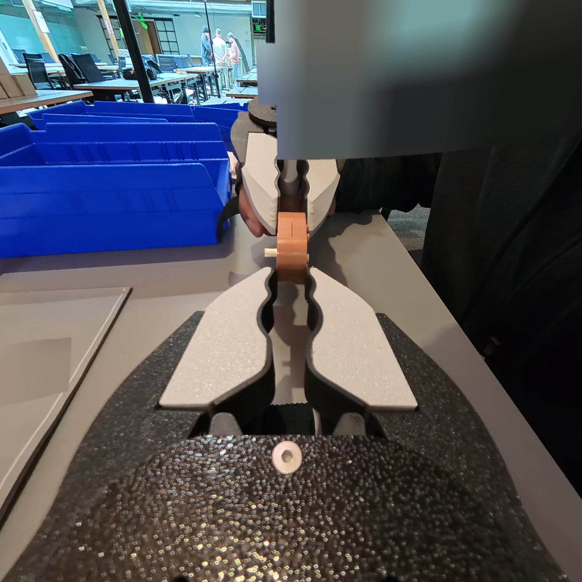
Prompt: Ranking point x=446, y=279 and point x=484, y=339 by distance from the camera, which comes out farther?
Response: Point x=446, y=279.

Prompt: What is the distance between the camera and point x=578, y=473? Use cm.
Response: 15.5 cm.

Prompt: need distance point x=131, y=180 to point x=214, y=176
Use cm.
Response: 20.9 cm.

